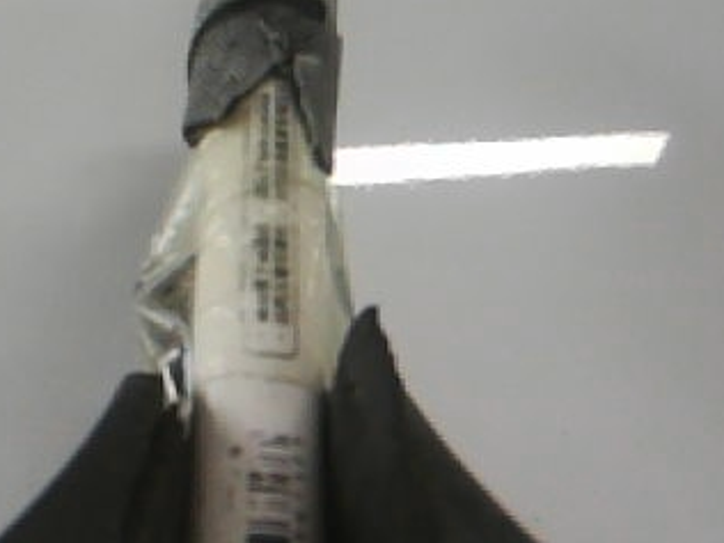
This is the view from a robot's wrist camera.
camera-to-pixel <663, 49> minus camera-to-pixel <269, 498>?
Answer:
~3.8 inches
Need the closer of pixel <79, 239> and pixel <260, 266> to the camera.
Answer:
pixel <260, 266>
How much distance separates the camera from pixel <587, 195>?
Answer:
~8.1 inches
How far is pixel <30, 365> from where the picture was taken?
Answer:
~7.7 inches
Find the depth of pixel <491, 104>.
Answer:
~8.0 inches
